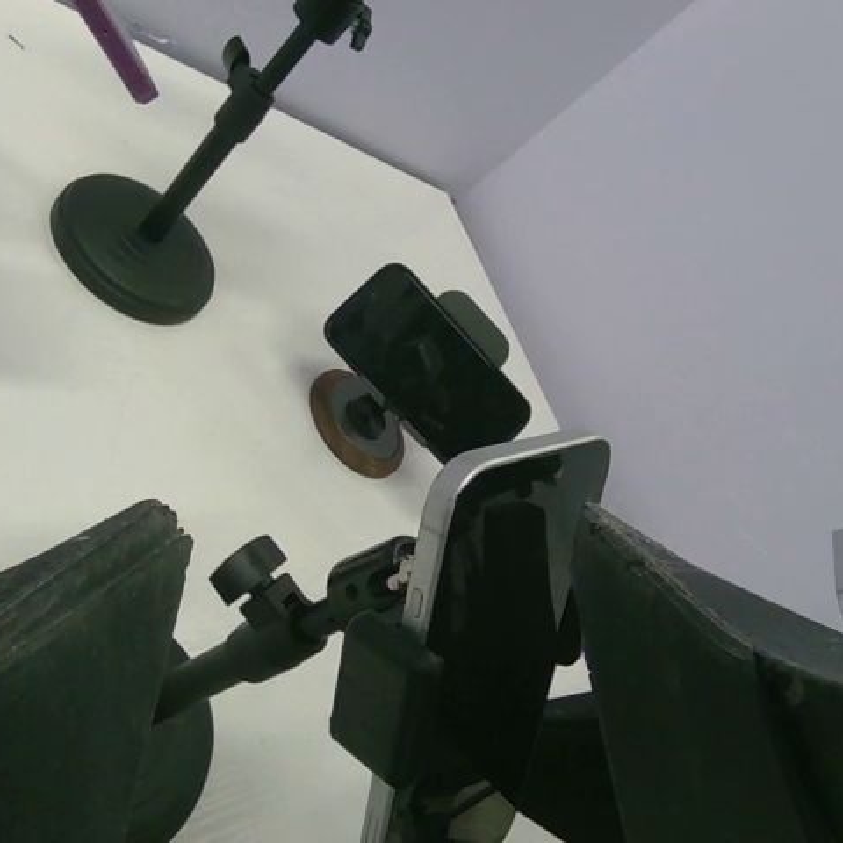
If the robot shifts sideways to the camera's right, does it go toward or away from the purple phone?
away from
Was the camera aimed too far right to have the purple phone centred?
yes
Hit the black base plate seen at 148,276 from its right side, as seen in the image: would it move toward the picture's middle?
no
